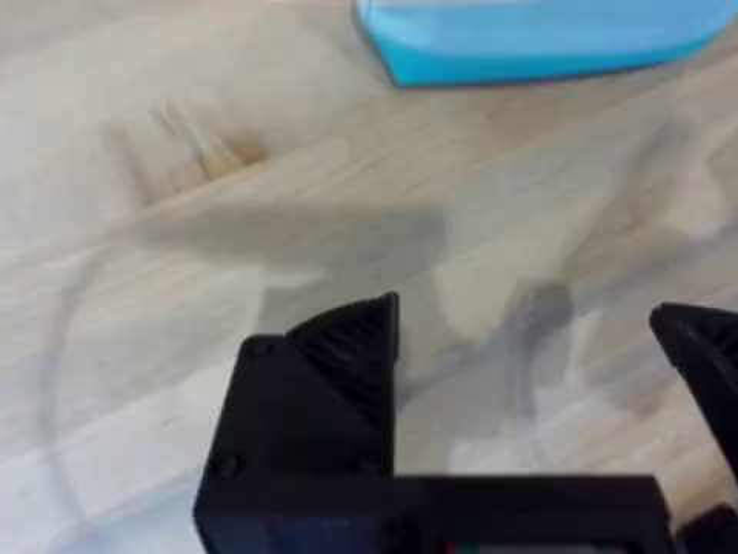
range to the pouch at 545,37	29.9 centimetres
distance the pouch at 545,37 to pixel 449,470	25.2 centimetres
pixel 592,319 depth	35.3 centimetres
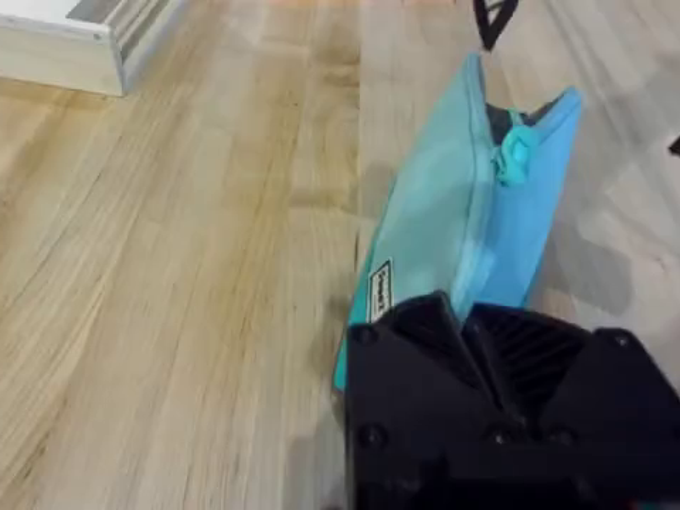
range to pixel 391,390	11.9 centimetres
distance the white wooden box at 46,41 to the pouch at 448,242	32.6 centimetres
the pouch at 448,242 depth	22.5 centimetres
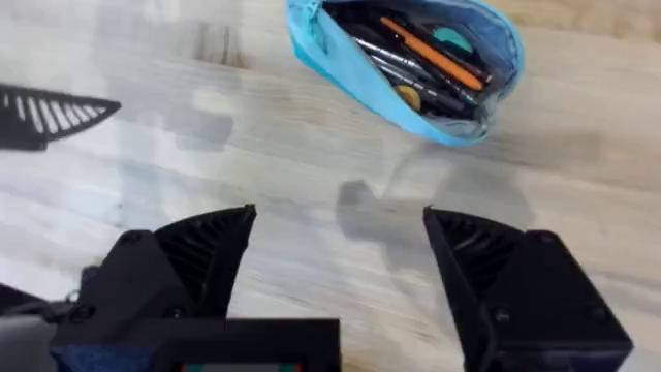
range to pixel 149,145	47.6 centimetres
distance pixel 469,202 to the orange pen at 434,54	15.3 centimetres
pixel 28,211 depth	53.0 centimetres
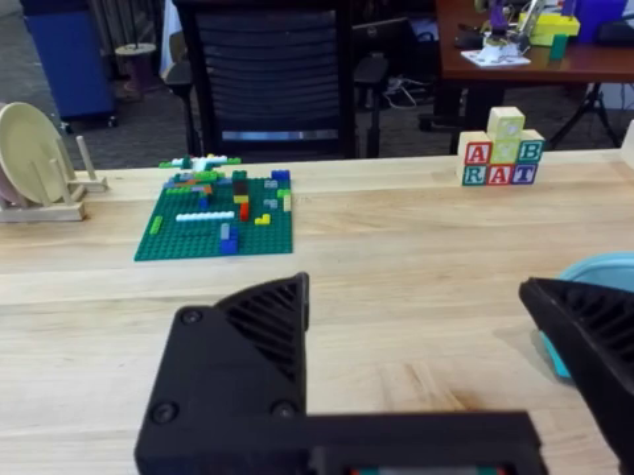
range to pixel 305,269	45.1 centimetres
distance pixel 381,24 to pixel 464,400	236.0 centimetres
pixel 235,186 depth	56.1 centimetres
